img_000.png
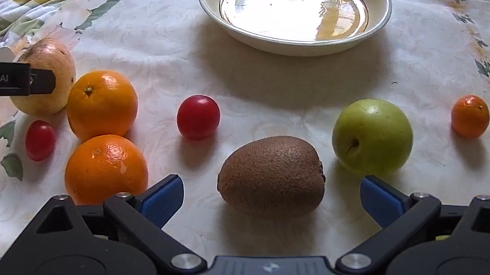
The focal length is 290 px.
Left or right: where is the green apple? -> right
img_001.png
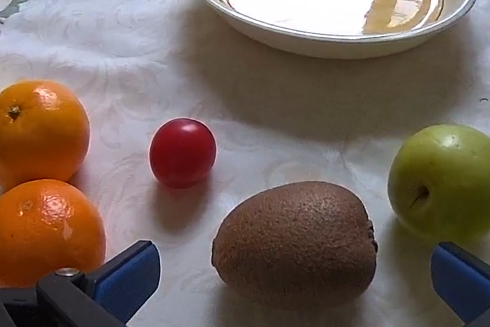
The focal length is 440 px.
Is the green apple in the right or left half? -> right
